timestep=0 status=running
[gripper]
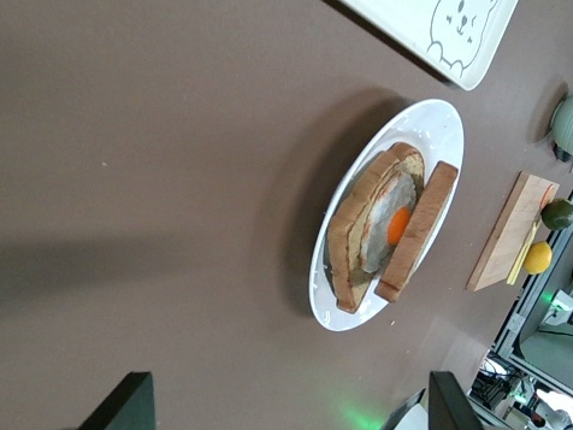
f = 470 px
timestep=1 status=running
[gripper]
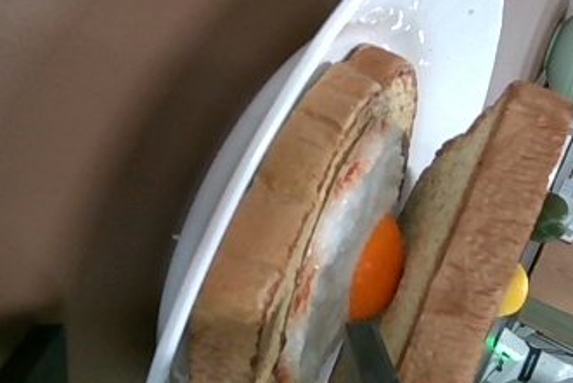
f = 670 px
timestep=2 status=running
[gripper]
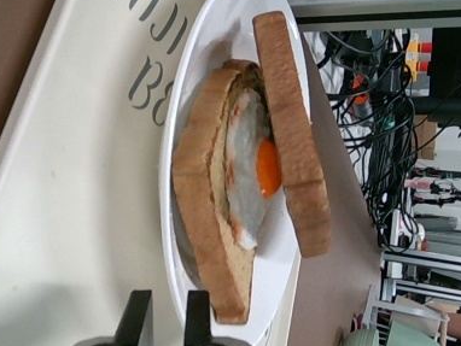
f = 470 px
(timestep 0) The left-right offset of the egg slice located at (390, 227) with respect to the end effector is 6.7 cm right.
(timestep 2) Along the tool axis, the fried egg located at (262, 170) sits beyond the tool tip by 9.9 cm.
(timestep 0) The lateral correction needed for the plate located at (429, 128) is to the right.
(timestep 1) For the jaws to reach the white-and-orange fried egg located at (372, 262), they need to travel 4.8 cm right, 1.1 cm up and 3.4 cm forward.
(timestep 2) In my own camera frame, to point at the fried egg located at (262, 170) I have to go up.
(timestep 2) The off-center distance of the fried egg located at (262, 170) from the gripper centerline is 4.5 cm right.
